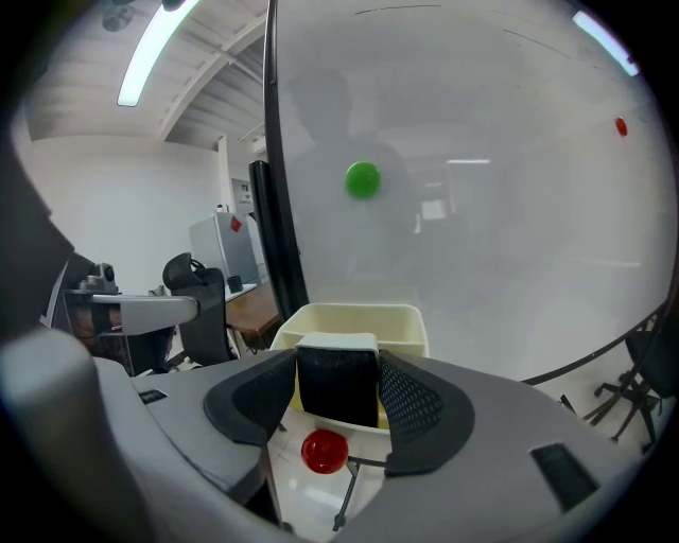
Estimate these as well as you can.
the surface at column 237, row 186 camera range:
2.3 metres
depth at the surface at column 199, row 216:
1.9 metres
the surface at column 256, row 318 depth estimate:
0.7 metres
the surface at column 239, row 192 depth (from camera):
2.3 metres
farther of the surface at column 218, row 229 and the surface at column 245, row 224:
the surface at column 245, row 224
distance the surface at column 199, row 216 to the surface at column 218, row 229:
0.8 metres
